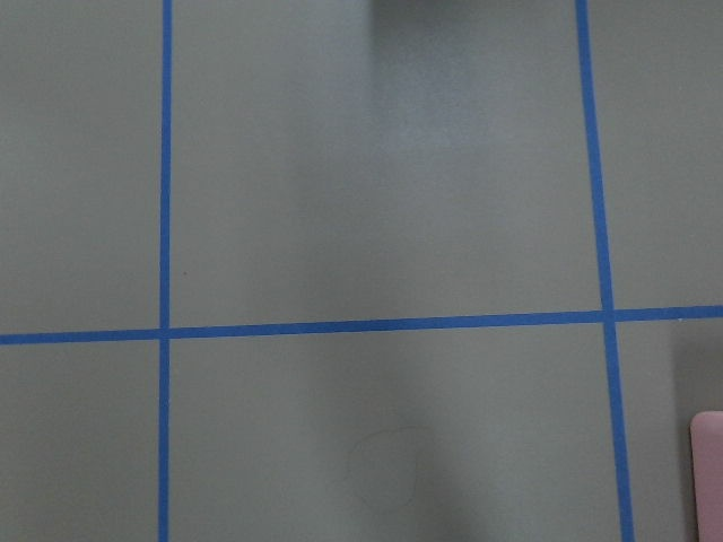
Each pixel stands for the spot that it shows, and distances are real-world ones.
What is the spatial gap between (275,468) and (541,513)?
0.230 metres

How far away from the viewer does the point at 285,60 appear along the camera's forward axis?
50.4 centimetres

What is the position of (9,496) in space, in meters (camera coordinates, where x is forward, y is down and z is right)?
(0.496, 0.217, -0.338)

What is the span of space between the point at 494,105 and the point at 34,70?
469mm

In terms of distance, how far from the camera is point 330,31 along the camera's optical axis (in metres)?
0.501

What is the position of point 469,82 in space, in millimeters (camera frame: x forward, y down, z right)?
(477, -170, 97)

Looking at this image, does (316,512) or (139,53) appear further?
(139,53)

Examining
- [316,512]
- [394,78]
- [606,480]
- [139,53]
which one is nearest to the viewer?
[606,480]

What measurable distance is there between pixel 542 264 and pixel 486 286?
52 mm

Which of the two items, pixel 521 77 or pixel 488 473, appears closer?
pixel 488 473

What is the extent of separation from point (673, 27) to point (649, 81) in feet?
0.178

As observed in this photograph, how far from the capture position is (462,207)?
1.532 ft

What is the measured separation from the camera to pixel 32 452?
0.498 meters

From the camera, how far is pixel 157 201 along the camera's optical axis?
0.507 m

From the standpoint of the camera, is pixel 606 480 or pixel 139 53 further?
pixel 139 53

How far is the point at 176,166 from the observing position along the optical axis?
0.508 metres

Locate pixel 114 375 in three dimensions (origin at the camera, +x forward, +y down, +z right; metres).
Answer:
(0.495, 0.101, -0.235)

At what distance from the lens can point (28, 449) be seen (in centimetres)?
49.9

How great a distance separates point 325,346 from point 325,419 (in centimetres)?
6.5

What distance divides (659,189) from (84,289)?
535 millimetres

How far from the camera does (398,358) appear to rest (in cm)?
46.1

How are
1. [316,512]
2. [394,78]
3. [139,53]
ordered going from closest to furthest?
[316,512] → [394,78] → [139,53]

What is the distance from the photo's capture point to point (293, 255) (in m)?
0.483
